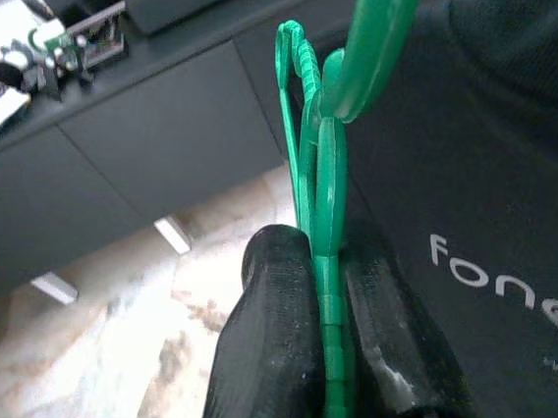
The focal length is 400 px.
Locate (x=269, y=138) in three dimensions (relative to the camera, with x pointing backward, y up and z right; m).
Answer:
(-0.908, 0.157, -0.020)

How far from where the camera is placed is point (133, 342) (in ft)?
3.47

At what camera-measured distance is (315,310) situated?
6.6 centimetres

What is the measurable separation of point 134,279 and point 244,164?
56.2 cm

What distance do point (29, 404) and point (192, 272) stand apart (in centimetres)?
52.2

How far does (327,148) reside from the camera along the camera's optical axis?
7.9 centimetres

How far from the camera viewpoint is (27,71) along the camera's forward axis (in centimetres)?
90.0

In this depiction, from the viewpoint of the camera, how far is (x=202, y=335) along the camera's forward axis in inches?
39.28

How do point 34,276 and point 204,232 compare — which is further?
point 204,232

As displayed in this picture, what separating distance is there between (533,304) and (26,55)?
111.6cm

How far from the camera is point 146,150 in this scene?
850mm

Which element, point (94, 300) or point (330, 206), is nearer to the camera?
point (330, 206)

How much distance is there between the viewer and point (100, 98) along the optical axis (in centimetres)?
76.6

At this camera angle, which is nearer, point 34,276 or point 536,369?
point 536,369

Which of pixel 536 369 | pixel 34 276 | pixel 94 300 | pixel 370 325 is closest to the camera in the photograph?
pixel 370 325

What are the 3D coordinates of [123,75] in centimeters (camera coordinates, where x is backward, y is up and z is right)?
(-77.2, 25.4, -29.4)

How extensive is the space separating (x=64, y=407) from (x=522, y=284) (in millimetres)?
1107

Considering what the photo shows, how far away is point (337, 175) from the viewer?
0.256ft

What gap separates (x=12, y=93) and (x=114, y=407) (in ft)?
2.40

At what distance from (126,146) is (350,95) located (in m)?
0.84

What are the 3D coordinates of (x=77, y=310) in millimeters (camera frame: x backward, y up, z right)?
(-1214, -307, -607)

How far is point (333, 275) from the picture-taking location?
78 millimetres

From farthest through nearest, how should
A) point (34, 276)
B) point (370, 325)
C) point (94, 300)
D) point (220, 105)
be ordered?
1. point (94, 300)
2. point (34, 276)
3. point (220, 105)
4. point (370, 325)
